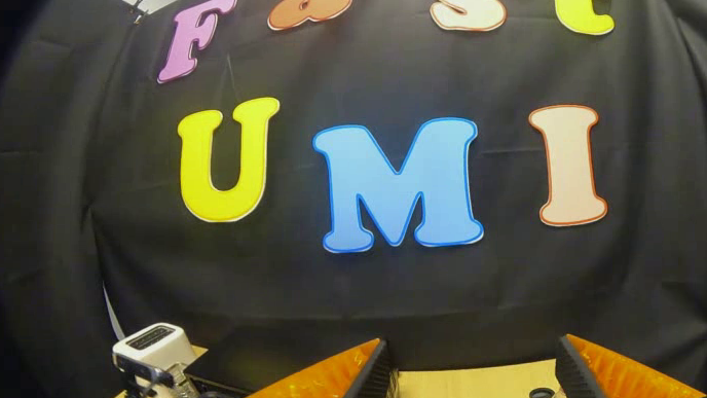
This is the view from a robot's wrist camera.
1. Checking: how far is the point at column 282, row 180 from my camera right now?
0.748 meters
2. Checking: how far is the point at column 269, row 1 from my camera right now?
0.768 meters
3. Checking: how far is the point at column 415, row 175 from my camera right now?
0.677 meters
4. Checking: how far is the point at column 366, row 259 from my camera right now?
0.707 meters
